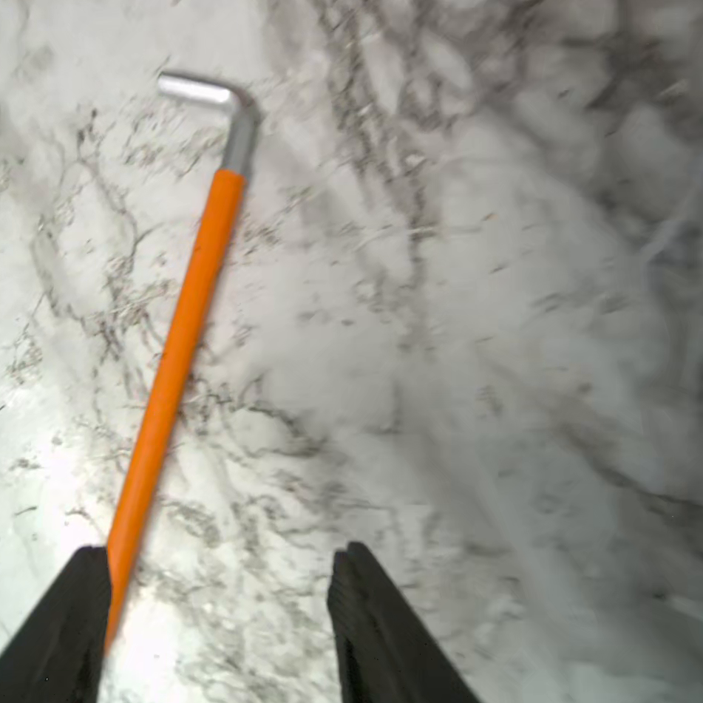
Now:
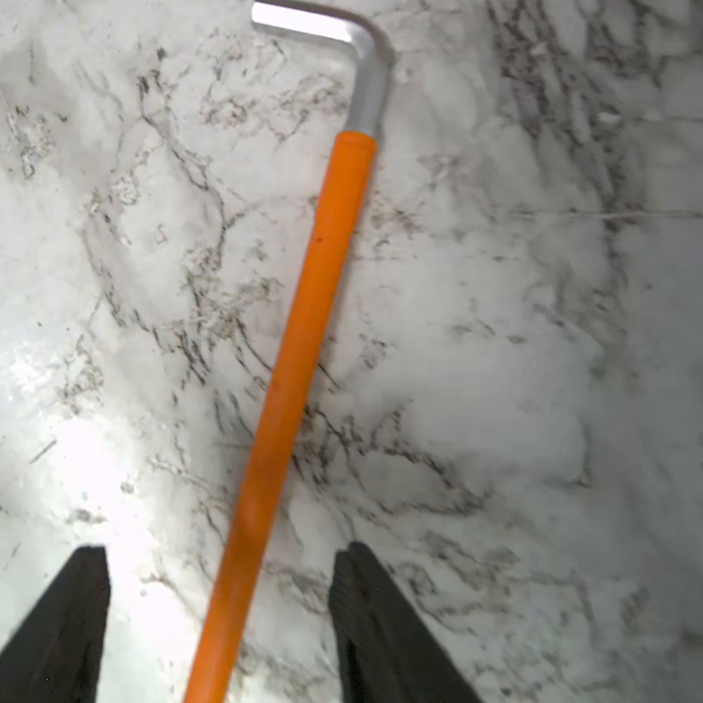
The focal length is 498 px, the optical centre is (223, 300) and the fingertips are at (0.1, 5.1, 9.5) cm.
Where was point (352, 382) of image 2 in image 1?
[227, 357]
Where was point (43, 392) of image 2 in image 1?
out of view
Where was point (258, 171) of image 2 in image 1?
[162, 199]
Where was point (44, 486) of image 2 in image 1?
out of view
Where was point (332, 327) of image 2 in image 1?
[212, 315]
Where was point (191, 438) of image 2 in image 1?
[107, 402]
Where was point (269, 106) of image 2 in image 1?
[171, 151]
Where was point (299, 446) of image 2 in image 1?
[186, 407]
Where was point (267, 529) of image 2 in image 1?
[159, 470]
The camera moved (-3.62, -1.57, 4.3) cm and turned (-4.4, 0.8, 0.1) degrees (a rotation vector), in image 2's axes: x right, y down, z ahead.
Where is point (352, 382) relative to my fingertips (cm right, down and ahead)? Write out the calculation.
Match in image 1: (227, 357)
Lens distortion: small
With the camera's turn undone = (227, 357) rotated by (4.4, -0.8, -0.1) degrees = (220, 319)
Disparity in x = 220 - 352 = -132 px
Pixels from centre = 220 - 223 = -3 px
Depth = (focal length * move right - pixels from centre * move ahead) / disparity = (498 * (-3.62) - (-3) * 4.3) / (-132) = (-1802.76 - (-12.9)) / (-132) = -1789.86 / (-132) = 13.6 cm
Right of the camera = (x - centre x) * depth / focal length = (352 - 223) * 13.6 / 498 = 3.5 cm
Down from the camera = (y - centre y) * depth / focal length = (382 - 300) * 13.6 / 498 = 2.2 cm
From the fingertips = (right, down, depth) - fingertips = (3.5, 2.2, 13.6) - (0.1, 5.1, 9.5) = (3.4, -2.9, 4.1) cm
Between the fingers? no
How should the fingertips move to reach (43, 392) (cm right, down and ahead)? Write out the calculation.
Match in image 1: out of view, so can't triangulate
Estimated depth ~ 14.7 cm
Right of the camera ~ -5.3 cm
Down from the camera ~ 2.5 cm
From the fingertips = (right, down, depth) - fingertips = (-5.3, 2.5, 14.7) - (0.1, 5.1, 9.5) = (-5.4, -2.6, 5.2) cm
Between the fingers? no
